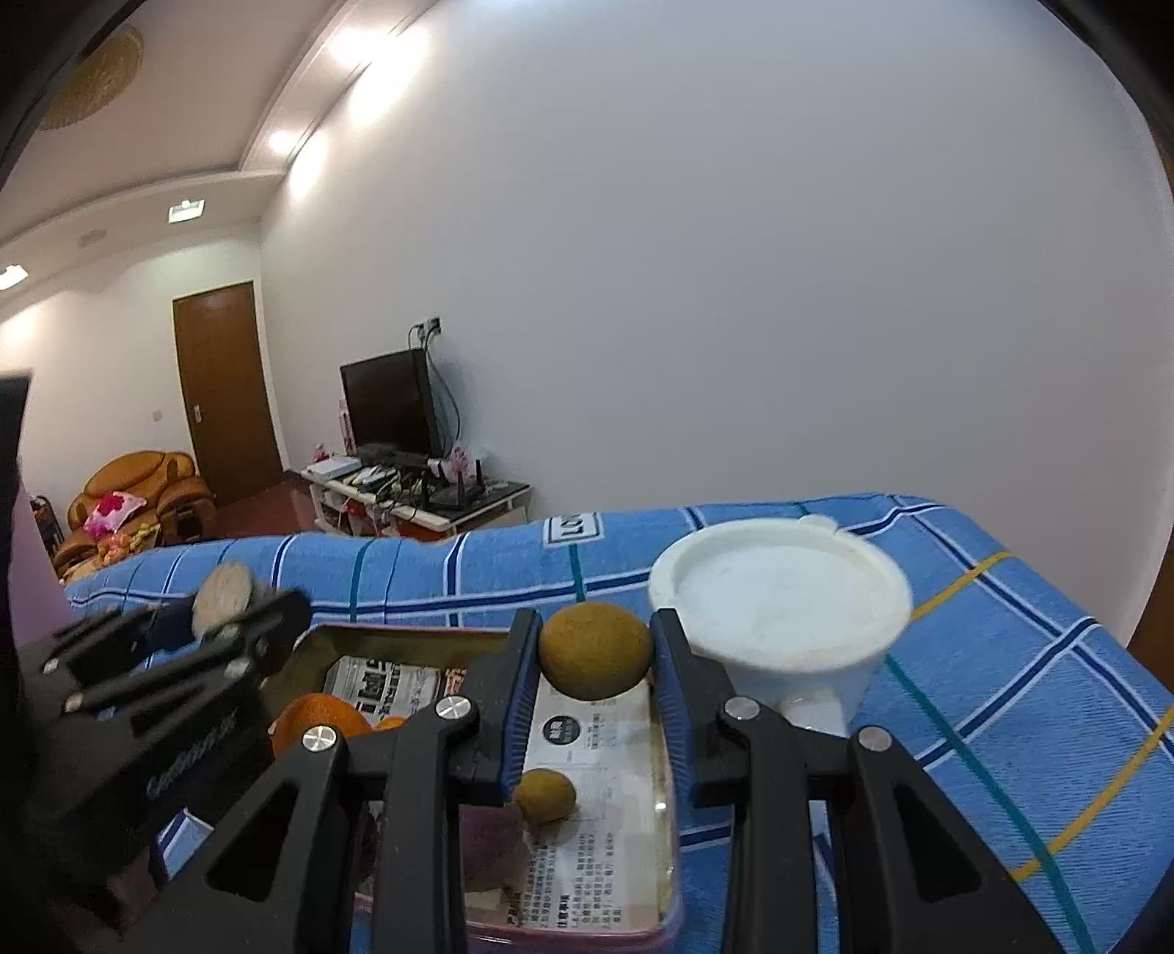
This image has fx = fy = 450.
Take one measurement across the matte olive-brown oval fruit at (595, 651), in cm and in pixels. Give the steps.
True span ≈ 2.5 cm
Edge pixels: (595, 602), (595, 700)
Span in the image = 700 − 602 = 98 px
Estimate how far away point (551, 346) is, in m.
1.334
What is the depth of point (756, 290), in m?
0.917
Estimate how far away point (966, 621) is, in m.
0.175
